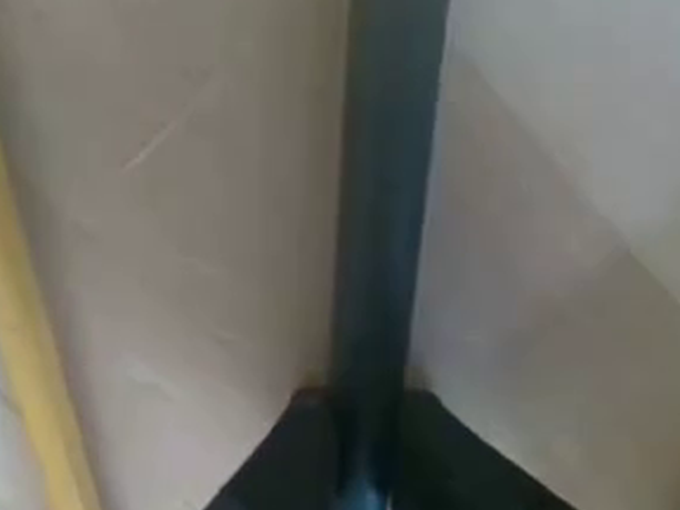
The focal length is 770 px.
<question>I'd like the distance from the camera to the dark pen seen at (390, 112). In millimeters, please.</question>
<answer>79</answer>
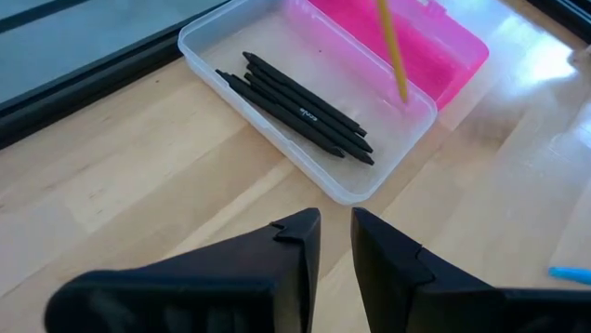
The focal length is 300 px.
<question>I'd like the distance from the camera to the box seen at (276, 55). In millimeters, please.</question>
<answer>312</answer>
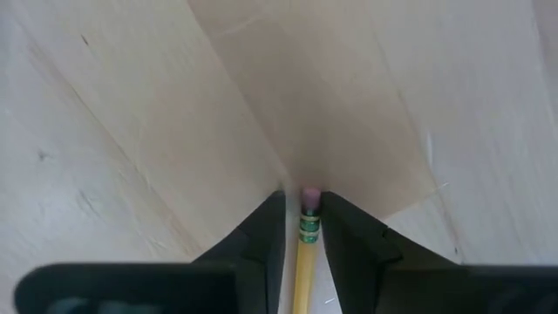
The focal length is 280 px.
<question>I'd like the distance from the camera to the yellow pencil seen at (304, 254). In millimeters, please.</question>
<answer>111</answer>
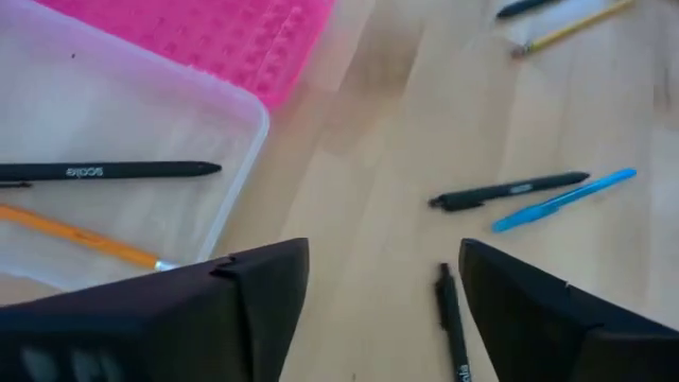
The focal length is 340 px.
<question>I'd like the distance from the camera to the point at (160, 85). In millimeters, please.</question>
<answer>226</answer>
